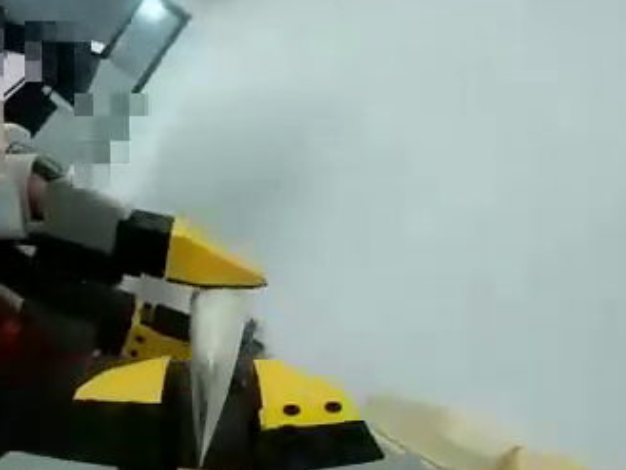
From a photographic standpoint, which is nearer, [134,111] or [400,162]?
[400,162]

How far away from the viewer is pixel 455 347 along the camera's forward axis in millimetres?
530

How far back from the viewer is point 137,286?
120.4cm

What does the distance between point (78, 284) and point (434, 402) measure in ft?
1.627

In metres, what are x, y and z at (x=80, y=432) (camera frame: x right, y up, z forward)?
(-0.045, -0.045, 0.068)

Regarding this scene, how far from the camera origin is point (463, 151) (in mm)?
651

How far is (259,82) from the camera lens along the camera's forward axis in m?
1.250

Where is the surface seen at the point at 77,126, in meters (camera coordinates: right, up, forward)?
(-1.453, 0.657, 2.117)

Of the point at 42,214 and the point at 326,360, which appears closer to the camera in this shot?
the point at 42,214

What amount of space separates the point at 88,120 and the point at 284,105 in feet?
5.686

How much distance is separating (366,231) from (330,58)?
0.583 metres

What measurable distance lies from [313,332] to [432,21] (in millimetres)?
728

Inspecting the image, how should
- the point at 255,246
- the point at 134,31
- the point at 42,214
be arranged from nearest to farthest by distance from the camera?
the point at 42,214, the point at 255,246, the point at 134,31

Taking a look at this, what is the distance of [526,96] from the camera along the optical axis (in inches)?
23.47

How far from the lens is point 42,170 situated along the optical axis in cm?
13.8

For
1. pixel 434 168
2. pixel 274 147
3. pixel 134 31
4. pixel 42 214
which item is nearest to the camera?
pixel 42 214

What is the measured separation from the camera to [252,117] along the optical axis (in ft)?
3.875

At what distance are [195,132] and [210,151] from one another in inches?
8.38

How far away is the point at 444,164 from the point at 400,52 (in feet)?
1.166

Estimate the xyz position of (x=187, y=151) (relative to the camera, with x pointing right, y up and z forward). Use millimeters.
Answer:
(-455, 304, 1389)

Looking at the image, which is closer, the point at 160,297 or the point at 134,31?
the point at 160,297

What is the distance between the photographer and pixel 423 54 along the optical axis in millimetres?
806

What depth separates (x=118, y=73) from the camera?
222.5cm
